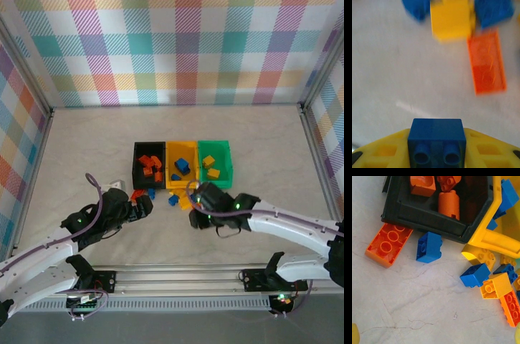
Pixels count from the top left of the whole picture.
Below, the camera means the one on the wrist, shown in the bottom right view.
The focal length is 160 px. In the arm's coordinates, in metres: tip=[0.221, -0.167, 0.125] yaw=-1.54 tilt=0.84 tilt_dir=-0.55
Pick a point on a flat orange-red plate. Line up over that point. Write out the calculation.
Flat orange-red plate: pixel (388, 244)
Going straight down, the gripper lands at: (388, 319)
Gap right in the picture ≈ -0.009 m
Gap up in the picture ≈ 0.083 m
Picture right, in the arm's axes = (cos(yaw), sin(yaw)) = (cos(-1.54), sin(-1.54)) = (0.031, -1.000)
Picture up, in the arm's axes = (-sin(yaw), cos(yaw)) = (1.000, 0.031)
Move = gap right × picture right + gap up × picture up = -0.009 × (0.031, -1.000) + 0.083 × (1.000, 0.031) = (0.083, 0.012) m
Goal = tip + move = (0.221, -0.167) + (0.083, 0.012) = (0.304, -0.155) m
Distance to move = √(0.083² + 0.012²) = 0.084 m
Lined up already (within 0.02 m)? 0.084 ≥ 0.02, so no
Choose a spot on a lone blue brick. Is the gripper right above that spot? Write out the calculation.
Lone blue brick: pixel (428, 246)
Going straight down, the gripper lands at: (388, 319)
Gap right in the picture ≈ 0.036 m
Gap up in the picture ≈ 0.085 m
Picture right, in the arm's axes = (cos(yaw), sin(yaw)) = (cos(-1.54), sin(-1.54)) = (0.031, -1.000)
Picture up, in the arm's axes = (-sin(yaw), cos(yaw)) = (1.000, 0.031)
Move = gap right × picture right + gap up × picture up = 0.036 × (0.031, -1.000) + 0.085 × (1.000, 0.031) = (0.086, -0.033) m
Goal = tip + move = (0.221, -0.167) + (0.086, -0.033) = (0.307, -0.200) m
Distance to move = √(0.086² + (-0.033)²) = 0.092 m
Lined up (within 0.02 m)? 0.092 ≥ 0.02, so no
